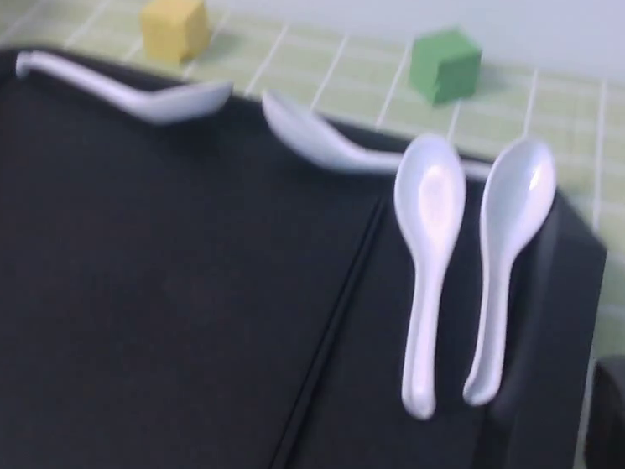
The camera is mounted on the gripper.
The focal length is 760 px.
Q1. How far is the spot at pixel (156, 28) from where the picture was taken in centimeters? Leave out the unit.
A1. 50.5

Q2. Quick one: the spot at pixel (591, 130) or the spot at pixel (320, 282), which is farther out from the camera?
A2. spot at pixel (591, 130)

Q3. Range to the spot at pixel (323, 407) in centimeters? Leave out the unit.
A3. 33.9

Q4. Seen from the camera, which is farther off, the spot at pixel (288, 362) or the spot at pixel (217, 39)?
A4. spot at pixel (217, 39)

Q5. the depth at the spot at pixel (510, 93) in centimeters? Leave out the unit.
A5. 50.8

